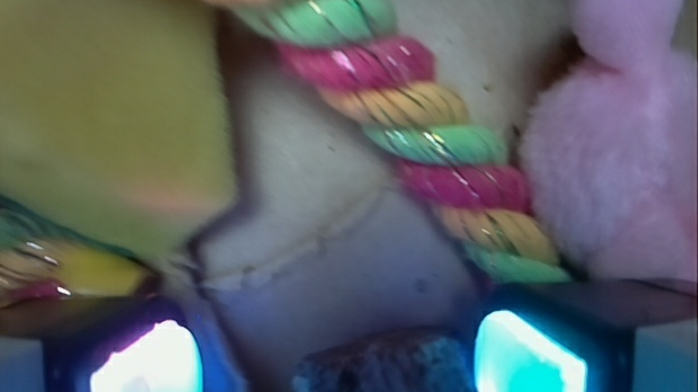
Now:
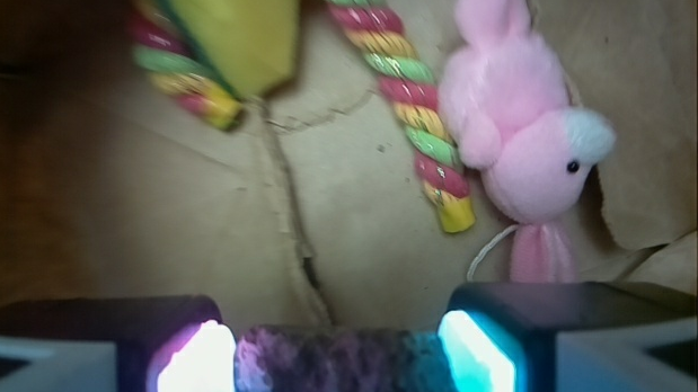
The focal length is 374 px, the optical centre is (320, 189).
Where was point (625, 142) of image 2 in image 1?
out of view
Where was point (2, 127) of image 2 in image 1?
out of view
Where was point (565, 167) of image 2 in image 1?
out of view
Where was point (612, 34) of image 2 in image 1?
out of view
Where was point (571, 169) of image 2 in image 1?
out of view
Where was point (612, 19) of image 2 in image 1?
out of view
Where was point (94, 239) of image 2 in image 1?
out of view
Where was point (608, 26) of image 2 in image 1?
out of view
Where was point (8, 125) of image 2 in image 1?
out of view
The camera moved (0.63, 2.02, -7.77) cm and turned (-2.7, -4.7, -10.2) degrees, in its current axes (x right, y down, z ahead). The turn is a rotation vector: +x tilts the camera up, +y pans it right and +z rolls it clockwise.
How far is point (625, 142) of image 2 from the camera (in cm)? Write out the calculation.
Match in image 1: out of view, so can't triangulate
Depth ≈ 12.6 cm
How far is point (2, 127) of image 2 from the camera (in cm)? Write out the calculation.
Match in image 1: out of view, so can't triangulate
Depth ≈ 13.7 cm
